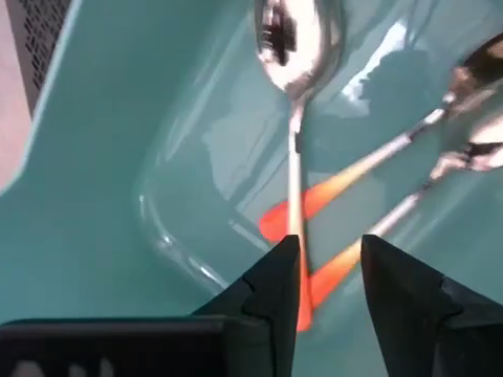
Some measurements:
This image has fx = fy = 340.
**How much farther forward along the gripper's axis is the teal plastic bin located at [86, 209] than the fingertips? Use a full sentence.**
The along-axis distance from the fingertips to the teal plastic bin located at [86, 209] works out to 6 cm.

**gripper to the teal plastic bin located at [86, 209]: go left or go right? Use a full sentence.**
Compared with the jaws, the teal plastic bin located at [86, 209] is off to the left.

